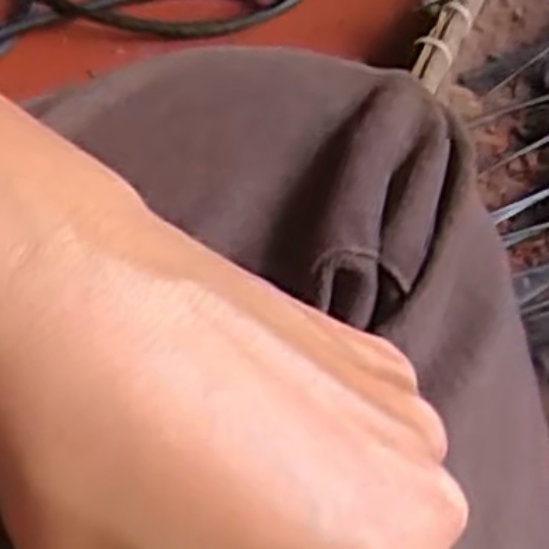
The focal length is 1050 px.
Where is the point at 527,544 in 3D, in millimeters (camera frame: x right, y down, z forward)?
(62, 67, 257)

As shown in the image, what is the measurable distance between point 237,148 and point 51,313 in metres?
0.112

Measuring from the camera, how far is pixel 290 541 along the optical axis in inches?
6.93

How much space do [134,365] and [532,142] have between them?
30.7cm

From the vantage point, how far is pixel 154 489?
0.175 meters

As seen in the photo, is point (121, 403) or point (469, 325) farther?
point (469, 325)

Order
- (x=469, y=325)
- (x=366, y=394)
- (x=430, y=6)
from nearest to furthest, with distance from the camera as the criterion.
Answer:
(x=366, y=394)
(x=469, y=325)
(x=430, y=6)

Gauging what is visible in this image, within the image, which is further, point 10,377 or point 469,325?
point 469,325

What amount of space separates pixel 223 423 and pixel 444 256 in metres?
0.104

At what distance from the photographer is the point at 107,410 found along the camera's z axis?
175 millimetres

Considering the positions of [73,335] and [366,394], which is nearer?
[73,335]

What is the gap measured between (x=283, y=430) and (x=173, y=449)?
0.020 meters

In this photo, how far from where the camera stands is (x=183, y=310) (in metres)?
0.183

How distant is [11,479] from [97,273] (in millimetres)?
39

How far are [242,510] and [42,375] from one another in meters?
0.040

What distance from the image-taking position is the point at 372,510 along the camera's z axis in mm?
183

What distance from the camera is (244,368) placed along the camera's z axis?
0.608ft

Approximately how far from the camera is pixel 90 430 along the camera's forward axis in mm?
175

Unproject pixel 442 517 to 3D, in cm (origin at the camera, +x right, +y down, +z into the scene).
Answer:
(3.1, 4.4, 19.1)

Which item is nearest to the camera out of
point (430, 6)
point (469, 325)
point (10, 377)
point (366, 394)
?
point (10, 377)

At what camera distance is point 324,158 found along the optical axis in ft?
0.886

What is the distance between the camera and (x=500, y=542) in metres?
0.251

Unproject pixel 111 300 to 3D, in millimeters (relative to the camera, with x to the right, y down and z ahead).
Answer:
(-27, 4, 179)
